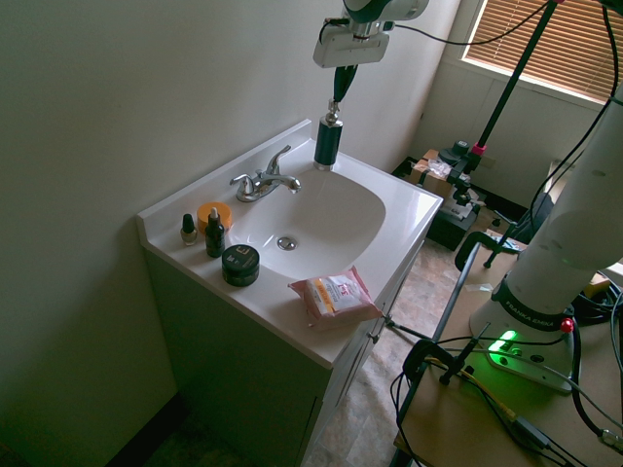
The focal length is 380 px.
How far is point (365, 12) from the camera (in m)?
0.681
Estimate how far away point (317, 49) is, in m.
0.832
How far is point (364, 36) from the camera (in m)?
0.844
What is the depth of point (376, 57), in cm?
92.9
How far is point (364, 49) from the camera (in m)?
0.886
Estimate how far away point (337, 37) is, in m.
0.813
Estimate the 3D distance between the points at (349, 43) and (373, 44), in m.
0.078
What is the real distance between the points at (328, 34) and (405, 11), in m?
0.164
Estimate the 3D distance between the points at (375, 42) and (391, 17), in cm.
17.6
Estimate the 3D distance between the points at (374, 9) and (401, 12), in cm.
7.7
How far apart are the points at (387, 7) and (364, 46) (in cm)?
20.4
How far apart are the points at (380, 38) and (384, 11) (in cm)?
21.4
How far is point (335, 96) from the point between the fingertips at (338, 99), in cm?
1.2
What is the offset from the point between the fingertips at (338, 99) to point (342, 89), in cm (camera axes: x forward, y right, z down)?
-3.4, 0.7, -1.5
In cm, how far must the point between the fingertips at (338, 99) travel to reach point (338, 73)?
7.1
